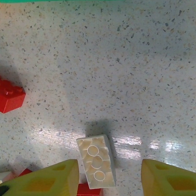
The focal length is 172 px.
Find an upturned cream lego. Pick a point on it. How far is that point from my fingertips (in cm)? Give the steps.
Where the fingertips would meet: pixel (109, 167), depth ≈ 9.3 cm
Upturned cream lego: pixel (96, 161), depth ≈ 19.3 cm
Ahead = object depth - fingertip depth = 19.3 - 9.3 = 10.0 cm
Right of the fingertips ≈ -1.3 cm
Down from the fingertips ≈ 3.0 cm
Total distance = √(ahead² + right² + down²) = √(10.0² + (-1.3)² + 3.0²) = 10.5 cm
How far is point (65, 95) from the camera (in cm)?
20.2
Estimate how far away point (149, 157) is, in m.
0.205
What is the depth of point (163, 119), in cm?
19.1
